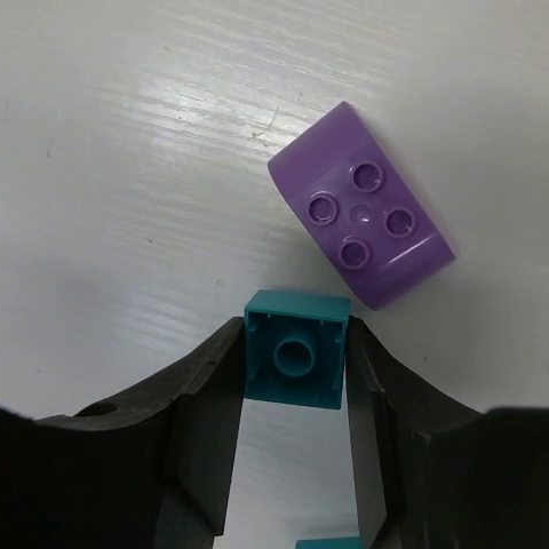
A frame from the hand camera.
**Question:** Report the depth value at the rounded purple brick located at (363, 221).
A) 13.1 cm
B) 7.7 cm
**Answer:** A

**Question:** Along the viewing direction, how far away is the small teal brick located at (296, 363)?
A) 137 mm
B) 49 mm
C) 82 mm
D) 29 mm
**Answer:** A

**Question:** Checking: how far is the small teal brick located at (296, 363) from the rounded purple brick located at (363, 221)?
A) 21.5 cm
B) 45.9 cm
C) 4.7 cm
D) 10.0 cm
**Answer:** C

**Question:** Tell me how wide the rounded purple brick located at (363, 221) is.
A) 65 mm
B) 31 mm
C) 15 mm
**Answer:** B

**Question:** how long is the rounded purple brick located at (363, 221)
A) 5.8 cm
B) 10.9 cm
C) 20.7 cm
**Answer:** A

